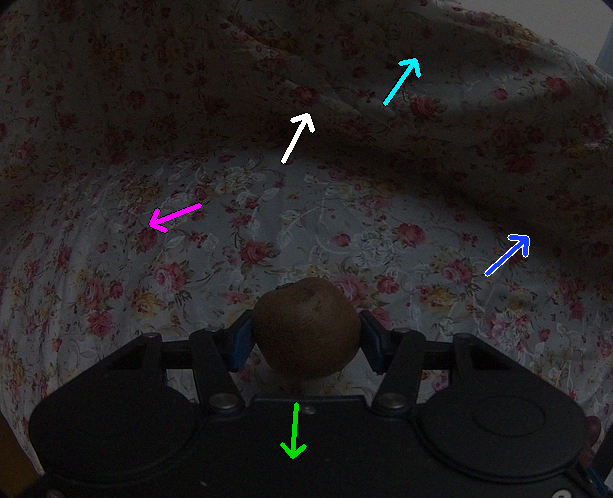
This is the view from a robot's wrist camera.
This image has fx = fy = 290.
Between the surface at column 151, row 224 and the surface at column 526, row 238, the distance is 15.0 inches.
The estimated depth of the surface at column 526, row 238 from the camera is 9.3 inches.
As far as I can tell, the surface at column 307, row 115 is 10.3 inches from the camera.
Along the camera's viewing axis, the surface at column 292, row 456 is 1.7 inches out.
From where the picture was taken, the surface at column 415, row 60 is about 7.9 inches away.
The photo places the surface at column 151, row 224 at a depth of 9.5 inches.
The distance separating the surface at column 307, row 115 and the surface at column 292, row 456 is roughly 10.9 inches.
